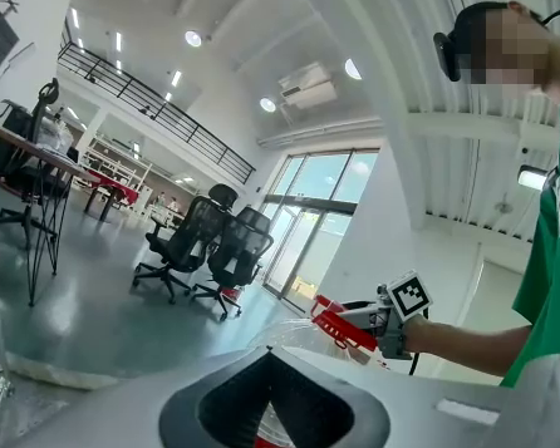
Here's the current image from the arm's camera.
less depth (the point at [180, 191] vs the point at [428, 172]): the point at [428, 172]
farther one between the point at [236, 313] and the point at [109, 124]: the point at [109, 124]
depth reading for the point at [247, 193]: 6.93 m
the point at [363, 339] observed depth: 0.27 m
